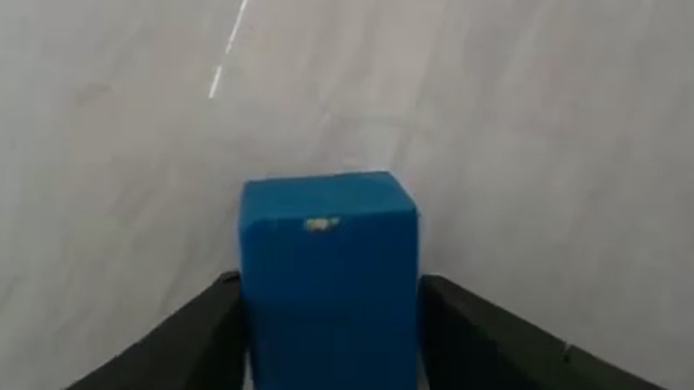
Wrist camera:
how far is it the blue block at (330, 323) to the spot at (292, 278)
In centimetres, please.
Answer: 1.0 centimetres
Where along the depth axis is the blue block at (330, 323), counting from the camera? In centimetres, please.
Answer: 9.0 centimetres
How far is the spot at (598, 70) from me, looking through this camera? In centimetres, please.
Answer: 11.6 centimetres
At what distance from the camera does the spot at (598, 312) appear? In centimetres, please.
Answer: 11.1 centimetres
